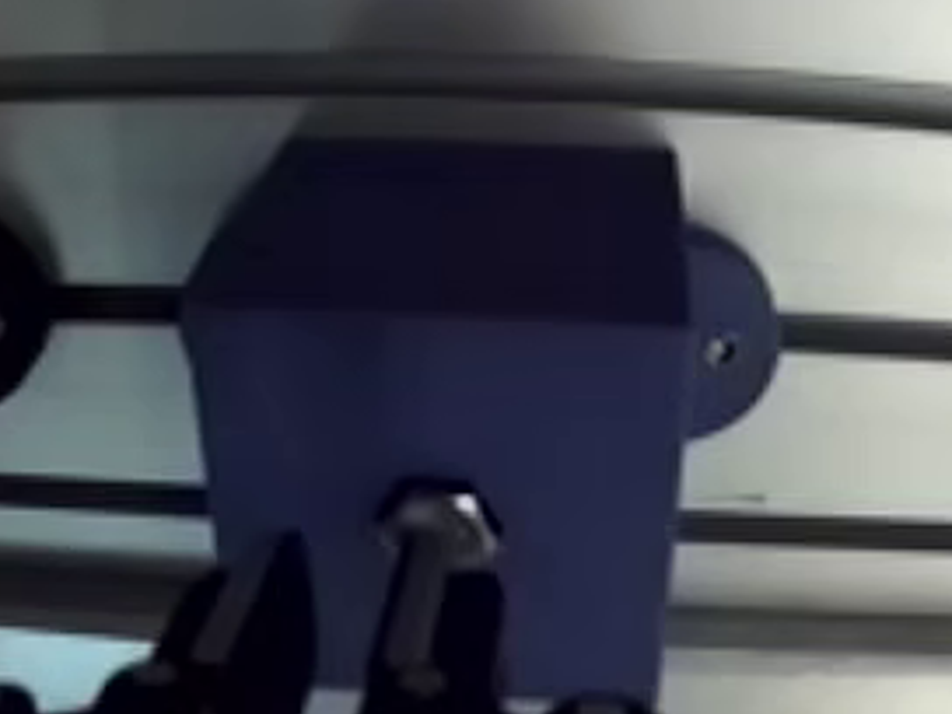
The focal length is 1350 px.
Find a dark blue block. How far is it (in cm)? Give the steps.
Location: (432, 295)
Endpoints: (202, 413), (685, 423)
Size in pixels = √((685 − 202)² + (423 − 413)²) = 483 px
Real size ≈ 7.3 cm
Depth = focal length × real size / size in pixels = 1350 × 7.3 / 483 = 20.4 cm
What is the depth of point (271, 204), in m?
0.220
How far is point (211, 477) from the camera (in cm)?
20.4
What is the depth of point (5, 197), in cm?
25.3
